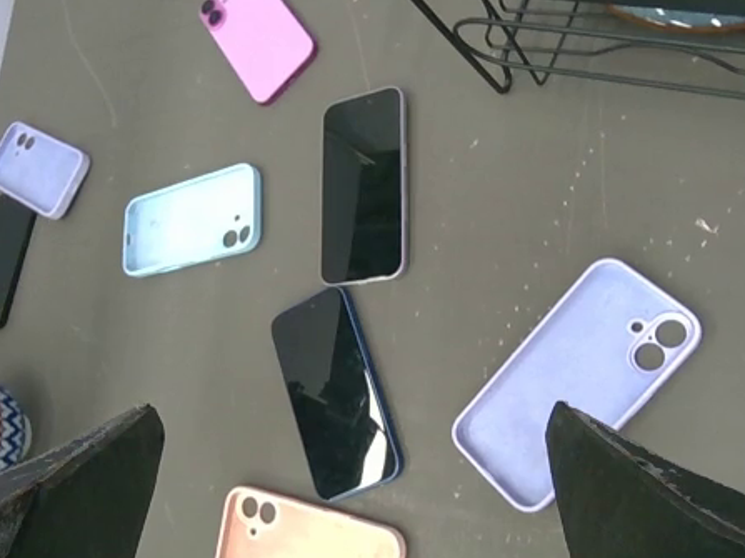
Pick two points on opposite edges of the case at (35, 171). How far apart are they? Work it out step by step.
Physical size ≈ 7.9 cm
Endpoints: (20, 202), (54, 137)
Size in pixels = √((54 - 20)² + (202 - 137)²) = 73 px
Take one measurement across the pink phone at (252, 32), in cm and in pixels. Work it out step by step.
Physical size ≈ 7.1 cm
Endpoints: (224, 54), (286, 7)
Size in pixels = √((286 - 224)² + (54 - 7)²) = 78 px
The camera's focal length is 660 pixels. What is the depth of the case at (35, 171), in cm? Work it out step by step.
Distance from the camera = focal length · physical size / size in pixels = 660 · 7.9 / 73 = 71.4 cm
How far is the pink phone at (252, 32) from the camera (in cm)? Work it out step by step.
Distance from the camera = focal length · physical size / size in pixels = 660 · 7.1 / 78 = 60.1 cm
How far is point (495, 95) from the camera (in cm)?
45.3
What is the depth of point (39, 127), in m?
0.723
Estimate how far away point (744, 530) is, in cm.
8.0
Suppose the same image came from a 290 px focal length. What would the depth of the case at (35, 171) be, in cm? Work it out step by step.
Distance from the camera = focal length · physical size / size in pixels = 290 · 7.9 / 73 = 31.4 cm
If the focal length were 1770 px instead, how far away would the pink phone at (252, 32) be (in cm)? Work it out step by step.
Distance from the camera = focal length · physical size / size in pixels = 1770 · 7.1 / 78 = 161.1 cm
